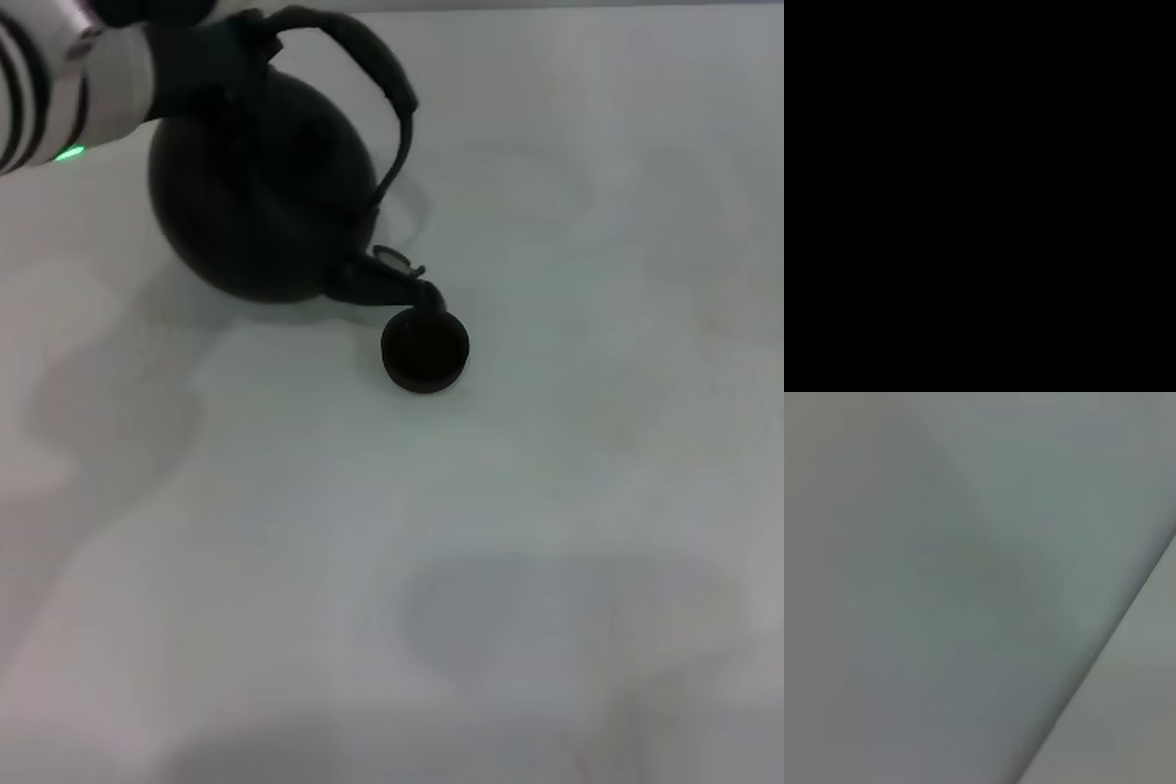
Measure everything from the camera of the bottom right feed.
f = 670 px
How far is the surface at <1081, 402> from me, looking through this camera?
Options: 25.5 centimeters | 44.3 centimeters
44.3 centimeters
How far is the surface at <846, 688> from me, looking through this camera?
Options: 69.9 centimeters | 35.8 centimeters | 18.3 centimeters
35.8 centimeters
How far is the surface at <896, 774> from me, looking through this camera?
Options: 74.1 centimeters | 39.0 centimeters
39.0 centimeters
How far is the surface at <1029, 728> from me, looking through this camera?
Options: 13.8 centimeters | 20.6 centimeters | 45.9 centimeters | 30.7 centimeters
45.9 centimeters
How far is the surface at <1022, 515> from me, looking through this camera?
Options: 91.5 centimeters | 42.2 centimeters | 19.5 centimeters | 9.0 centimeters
42.2 centimeters
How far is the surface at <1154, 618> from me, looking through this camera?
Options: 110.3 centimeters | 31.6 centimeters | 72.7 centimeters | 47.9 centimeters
47.9 centimeters
